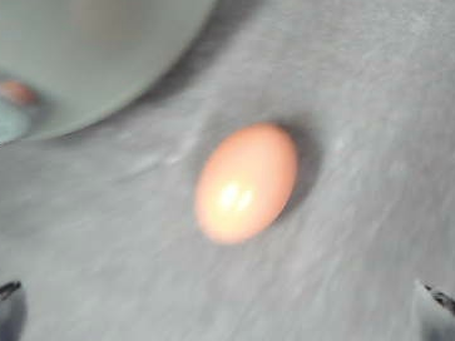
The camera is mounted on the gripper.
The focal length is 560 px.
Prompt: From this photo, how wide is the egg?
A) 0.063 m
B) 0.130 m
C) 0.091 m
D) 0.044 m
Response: D)

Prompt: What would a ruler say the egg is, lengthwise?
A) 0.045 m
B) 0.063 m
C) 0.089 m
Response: B)

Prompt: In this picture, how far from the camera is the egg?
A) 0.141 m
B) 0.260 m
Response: B)

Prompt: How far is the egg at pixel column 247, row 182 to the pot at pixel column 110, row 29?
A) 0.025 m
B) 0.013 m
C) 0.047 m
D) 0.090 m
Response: D)

